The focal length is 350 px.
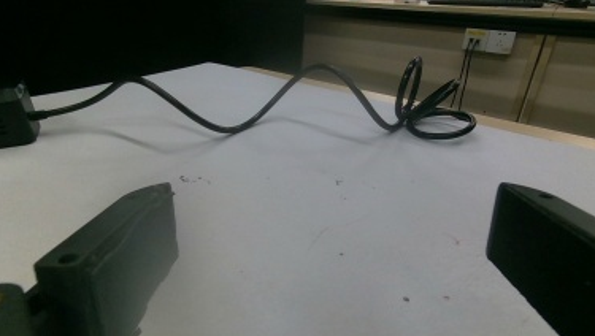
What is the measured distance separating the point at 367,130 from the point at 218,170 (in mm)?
172

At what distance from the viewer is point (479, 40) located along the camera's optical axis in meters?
1.289

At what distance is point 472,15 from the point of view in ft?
4.212

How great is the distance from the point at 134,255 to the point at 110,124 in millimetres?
378

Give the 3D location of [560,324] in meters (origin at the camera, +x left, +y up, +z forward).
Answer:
(-0.053, -0.032, 0.068)

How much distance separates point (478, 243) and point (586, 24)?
1.310 m

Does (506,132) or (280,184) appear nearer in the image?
(280,184)

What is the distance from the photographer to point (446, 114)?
0.402m

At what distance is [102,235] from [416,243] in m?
0.192

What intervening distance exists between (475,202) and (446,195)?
2.1 centimetres

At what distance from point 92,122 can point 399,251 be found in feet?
1.205

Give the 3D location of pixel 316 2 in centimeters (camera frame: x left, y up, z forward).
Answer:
(-9.2, 79.9, 167.1)

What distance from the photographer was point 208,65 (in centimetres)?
66.1

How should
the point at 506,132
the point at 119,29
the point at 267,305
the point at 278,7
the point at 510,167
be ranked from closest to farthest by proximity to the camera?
the point at 267,305
the point at 510,167
the point at 506,132
the point at 119,29
the point at 278,7

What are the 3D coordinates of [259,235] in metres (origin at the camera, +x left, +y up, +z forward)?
(0.025, -0.044, 0.224)

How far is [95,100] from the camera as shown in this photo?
1.219ft

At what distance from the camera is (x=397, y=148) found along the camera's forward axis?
0.343 m

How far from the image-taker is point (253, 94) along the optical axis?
1.654ft

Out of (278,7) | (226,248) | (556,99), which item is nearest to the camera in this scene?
(226,248)

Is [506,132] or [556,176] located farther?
[506,132]

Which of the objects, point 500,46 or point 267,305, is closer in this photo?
point 267,305

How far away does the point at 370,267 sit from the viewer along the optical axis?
0.655 ft

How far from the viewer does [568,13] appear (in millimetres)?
1103
